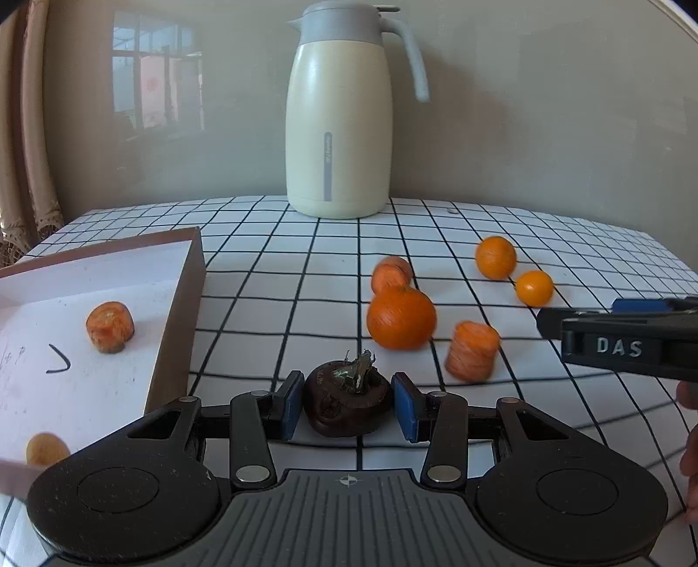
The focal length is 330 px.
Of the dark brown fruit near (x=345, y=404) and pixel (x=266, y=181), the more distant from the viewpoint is pixel (x=266, y=181).
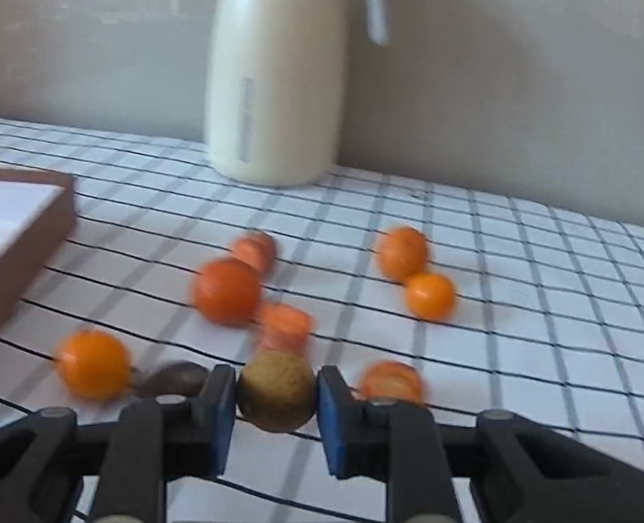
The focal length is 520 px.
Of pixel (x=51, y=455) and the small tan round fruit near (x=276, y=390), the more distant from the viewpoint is the small tan round fruit near (x=276, y=390).
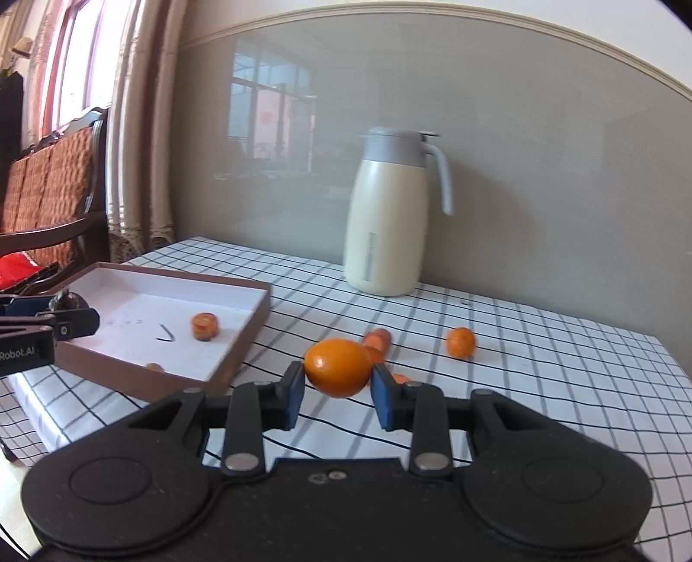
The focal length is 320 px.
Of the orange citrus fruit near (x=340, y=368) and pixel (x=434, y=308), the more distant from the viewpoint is pixel (x=434, y=308).
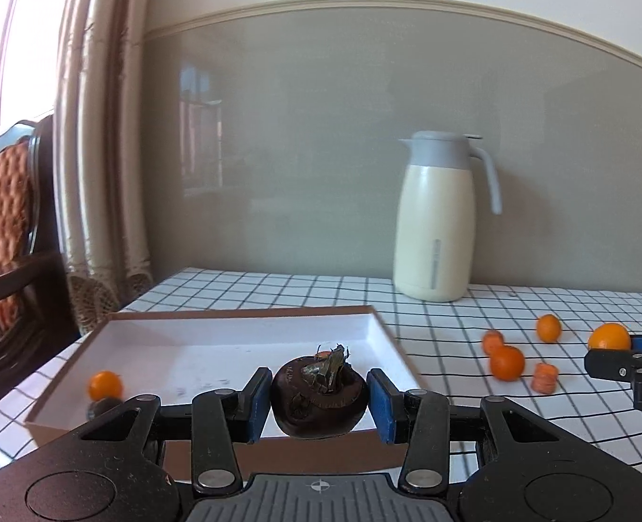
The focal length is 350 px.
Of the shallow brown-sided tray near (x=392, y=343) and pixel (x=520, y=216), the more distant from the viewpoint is pixel (x=520, y=216).
